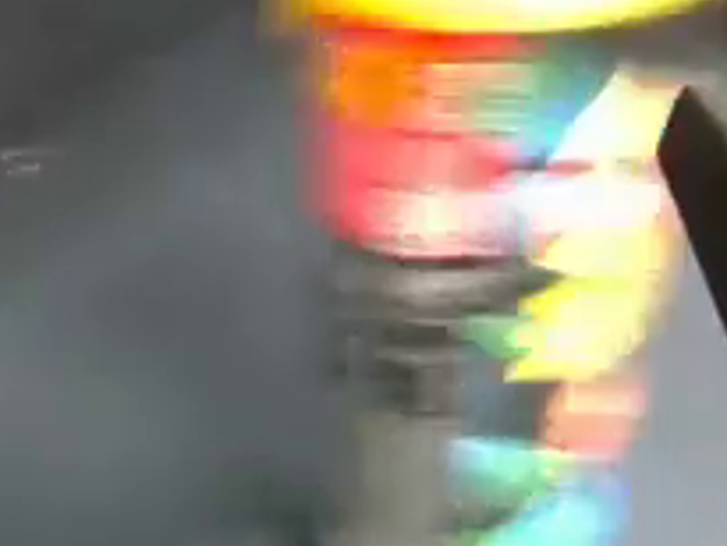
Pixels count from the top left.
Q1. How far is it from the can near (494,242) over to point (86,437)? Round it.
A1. 0.19 m.

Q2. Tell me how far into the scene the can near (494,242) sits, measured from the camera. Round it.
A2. 0.25 m.

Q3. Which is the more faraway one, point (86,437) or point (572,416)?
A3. Point (86,437).

